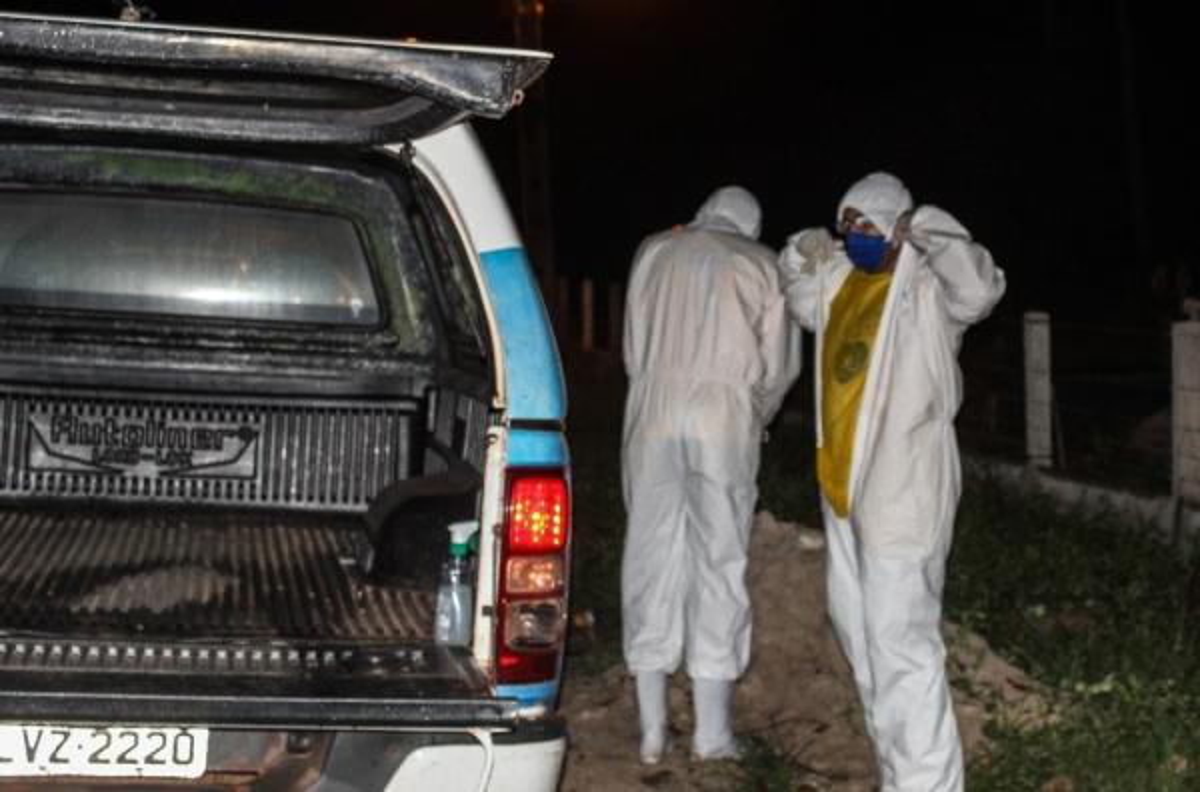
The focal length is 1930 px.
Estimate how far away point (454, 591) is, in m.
4.574
